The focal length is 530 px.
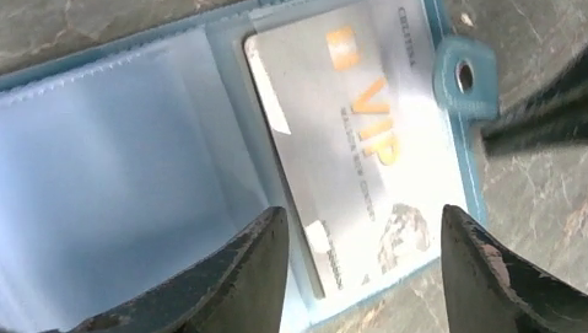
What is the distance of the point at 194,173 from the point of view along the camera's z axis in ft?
0.492

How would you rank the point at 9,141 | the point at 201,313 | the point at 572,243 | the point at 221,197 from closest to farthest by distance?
the point at 201,313 → the point at 9,141 → the point at 221,197 → the point at 572,243

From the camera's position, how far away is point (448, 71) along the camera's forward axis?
14.9 centimetres

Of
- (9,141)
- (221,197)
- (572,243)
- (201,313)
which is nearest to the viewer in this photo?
(201,313)

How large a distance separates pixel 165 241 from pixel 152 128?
0.101 feet

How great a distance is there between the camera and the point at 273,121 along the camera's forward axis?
0.502 feet

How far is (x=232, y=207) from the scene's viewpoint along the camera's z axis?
15.6cm

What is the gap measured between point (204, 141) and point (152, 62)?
0.080 ft

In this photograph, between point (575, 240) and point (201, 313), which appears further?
point (575, 240)

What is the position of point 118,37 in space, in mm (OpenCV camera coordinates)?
(-43, -32, 138)

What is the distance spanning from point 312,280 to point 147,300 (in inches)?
3.30

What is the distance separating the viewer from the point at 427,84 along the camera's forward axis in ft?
0.539

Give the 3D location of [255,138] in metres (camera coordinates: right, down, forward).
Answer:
(-0.010, -0.008, 0.153)

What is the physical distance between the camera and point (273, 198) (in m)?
0.158

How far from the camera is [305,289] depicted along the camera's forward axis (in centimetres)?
16.8

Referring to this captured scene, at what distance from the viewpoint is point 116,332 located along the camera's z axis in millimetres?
72

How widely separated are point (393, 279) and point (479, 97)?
68mm

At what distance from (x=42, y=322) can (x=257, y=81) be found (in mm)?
82

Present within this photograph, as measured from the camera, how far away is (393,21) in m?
0.159

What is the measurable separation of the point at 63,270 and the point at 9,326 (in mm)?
18

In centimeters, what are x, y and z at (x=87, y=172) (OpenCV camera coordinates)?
(-5.0, 0.1, 14.0)

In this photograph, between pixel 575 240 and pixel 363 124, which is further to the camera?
pixel 575 240

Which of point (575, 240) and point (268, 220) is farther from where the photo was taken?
point (575, 240)
